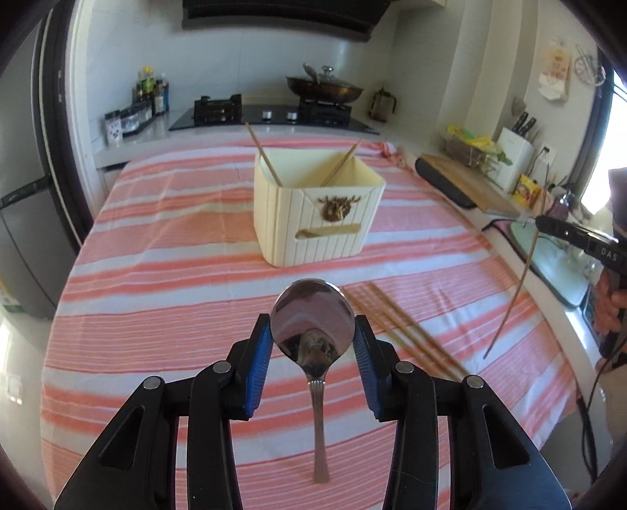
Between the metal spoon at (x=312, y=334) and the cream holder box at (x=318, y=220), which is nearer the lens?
The metal spoon.
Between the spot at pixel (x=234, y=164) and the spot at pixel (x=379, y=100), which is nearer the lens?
The spot at pixel (x=234, y=164).
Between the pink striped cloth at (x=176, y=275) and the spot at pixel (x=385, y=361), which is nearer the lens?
The spot at pixel (x=385, y=361).
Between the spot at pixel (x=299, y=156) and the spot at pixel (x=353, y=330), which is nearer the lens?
The spot at pixel (x=353, y=330).
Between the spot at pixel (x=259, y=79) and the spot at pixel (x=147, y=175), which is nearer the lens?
The spot at pixel (x=147, y=175).
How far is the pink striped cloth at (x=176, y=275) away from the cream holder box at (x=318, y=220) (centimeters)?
20.4 centimeters.
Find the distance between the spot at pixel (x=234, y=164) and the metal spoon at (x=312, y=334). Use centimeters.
55.6 centimeters.
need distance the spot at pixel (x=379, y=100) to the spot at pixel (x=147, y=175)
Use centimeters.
114.0 centimeters.
